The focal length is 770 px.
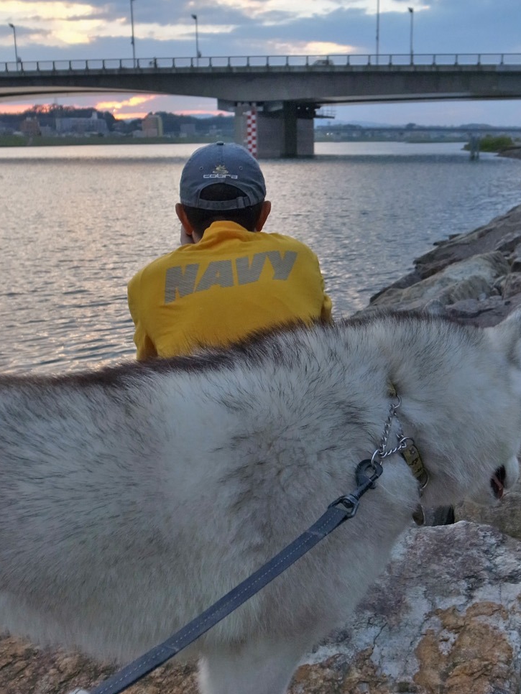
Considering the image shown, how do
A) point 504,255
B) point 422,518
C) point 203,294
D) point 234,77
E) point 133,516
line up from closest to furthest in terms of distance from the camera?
1. point 133,516
2. point 422,518
3. point 203,294
4. point 504,255
5. point 234,77

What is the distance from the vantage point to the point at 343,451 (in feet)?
7.54

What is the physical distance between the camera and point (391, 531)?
94.9 inches

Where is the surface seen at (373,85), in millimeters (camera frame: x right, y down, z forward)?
(8654, -20020, 60227)

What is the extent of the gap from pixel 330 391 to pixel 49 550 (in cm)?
94

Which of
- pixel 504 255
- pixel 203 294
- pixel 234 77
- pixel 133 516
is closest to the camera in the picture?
pixel 133 516

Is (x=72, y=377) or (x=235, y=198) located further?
(x=235, y=198)

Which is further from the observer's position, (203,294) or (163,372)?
(203,294)

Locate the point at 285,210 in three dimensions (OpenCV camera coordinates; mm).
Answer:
(911, -4921, 28172)

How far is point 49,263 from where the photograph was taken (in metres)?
17.3

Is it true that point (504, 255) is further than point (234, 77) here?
No

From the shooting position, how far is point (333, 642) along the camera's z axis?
2.98m

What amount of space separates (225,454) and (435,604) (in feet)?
4.71

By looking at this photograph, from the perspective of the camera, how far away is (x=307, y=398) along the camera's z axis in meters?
2.34

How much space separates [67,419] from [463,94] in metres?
63.9

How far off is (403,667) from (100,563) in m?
1.37

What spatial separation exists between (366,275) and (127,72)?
53347 millimetres

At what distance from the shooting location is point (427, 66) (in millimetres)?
60199

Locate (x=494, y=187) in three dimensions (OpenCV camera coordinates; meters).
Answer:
(12.05, -8.23, 40.18)

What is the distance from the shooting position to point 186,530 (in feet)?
6.94

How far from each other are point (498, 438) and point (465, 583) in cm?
86

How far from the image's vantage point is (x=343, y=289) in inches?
569

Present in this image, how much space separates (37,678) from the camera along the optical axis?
3043mm
